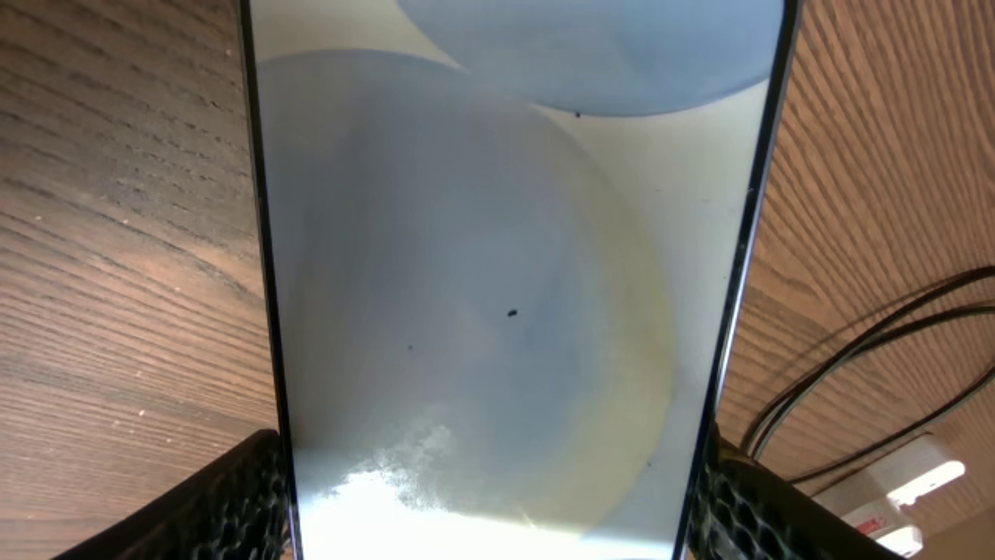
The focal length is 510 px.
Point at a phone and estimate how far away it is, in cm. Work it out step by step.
Location: (513, 147)
Opposite edges: (265, 280), (743, 280)
Span in the image = 743 - 265 = 478 px
True span ≈ 7.6 cm
Depth = focal length × true span / span in the image = 510 × 7.6 / 478 = 8.1 cm
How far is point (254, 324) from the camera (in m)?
0.176
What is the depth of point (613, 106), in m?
0.071
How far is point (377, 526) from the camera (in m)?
0.096
